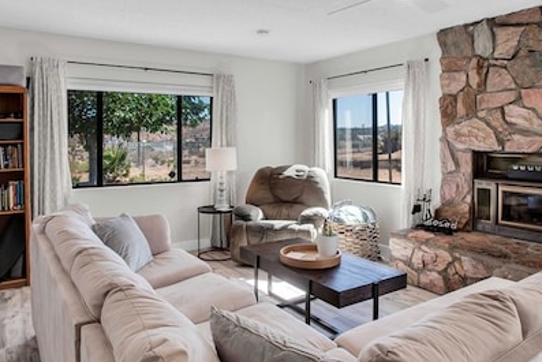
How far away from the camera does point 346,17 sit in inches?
146

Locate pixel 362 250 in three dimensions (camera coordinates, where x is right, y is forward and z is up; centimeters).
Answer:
(101, 473, -76)

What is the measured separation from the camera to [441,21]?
382cm

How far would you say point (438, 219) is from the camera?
422cm

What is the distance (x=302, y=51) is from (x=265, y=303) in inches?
140

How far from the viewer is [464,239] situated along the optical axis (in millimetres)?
3771

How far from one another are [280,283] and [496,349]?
297 centimetres

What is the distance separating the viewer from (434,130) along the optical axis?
14.3 feet

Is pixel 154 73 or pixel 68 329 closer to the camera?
pixel 68 329

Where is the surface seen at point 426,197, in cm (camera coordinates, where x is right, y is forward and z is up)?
(162, 440, -17)

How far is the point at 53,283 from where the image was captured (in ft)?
6.21

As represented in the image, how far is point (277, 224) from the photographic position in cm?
463

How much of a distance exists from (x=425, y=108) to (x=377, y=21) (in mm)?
1095

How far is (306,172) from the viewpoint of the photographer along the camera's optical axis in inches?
211

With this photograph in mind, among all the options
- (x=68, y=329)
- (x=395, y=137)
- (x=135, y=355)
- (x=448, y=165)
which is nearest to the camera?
(x=135, y=355)

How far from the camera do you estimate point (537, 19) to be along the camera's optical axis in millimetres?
3353

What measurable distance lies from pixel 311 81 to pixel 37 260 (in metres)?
4.31

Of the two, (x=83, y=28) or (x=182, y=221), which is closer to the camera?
(x=83, y=28)

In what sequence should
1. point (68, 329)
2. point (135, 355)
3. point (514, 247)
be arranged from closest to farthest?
point (135, 355) < point (68, 329) < point (514, 247)

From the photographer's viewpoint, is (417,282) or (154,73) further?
(154,73)

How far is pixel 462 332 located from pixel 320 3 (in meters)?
2.82

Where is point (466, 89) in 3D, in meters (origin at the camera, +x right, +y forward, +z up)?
(1.87, 3.97, 0.88)

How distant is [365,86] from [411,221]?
1723 mm
